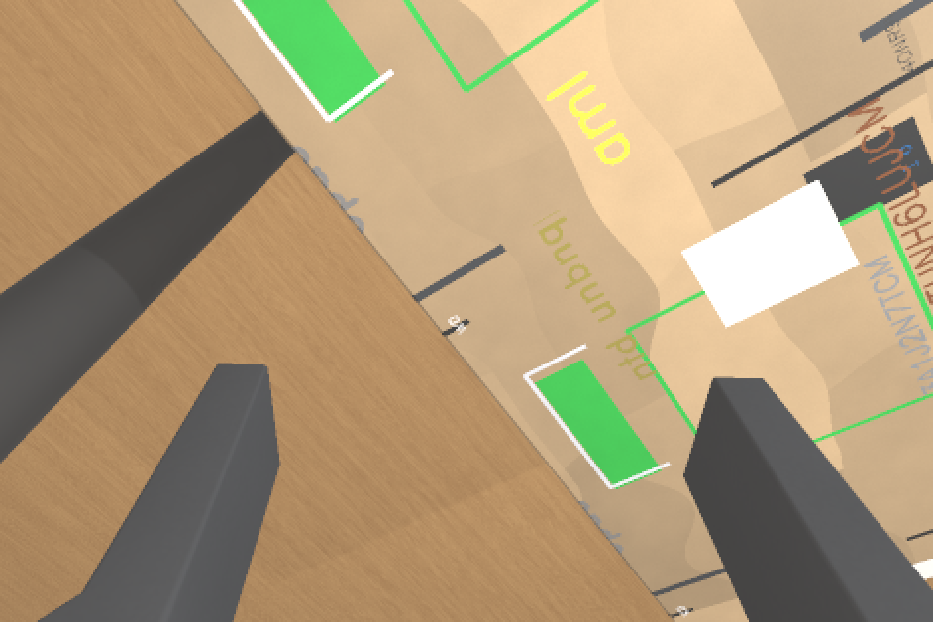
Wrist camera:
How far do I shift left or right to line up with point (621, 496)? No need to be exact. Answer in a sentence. The off-center distance of point (621, 496) from the gripper centerline is 0.10 m to the right.
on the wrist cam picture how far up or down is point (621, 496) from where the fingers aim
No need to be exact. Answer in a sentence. In the wrist camera image, the vertical offset of point (621, 496) from the gripper's pointing line is 0.20 m down.
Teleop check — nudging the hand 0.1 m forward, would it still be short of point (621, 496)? Yes.
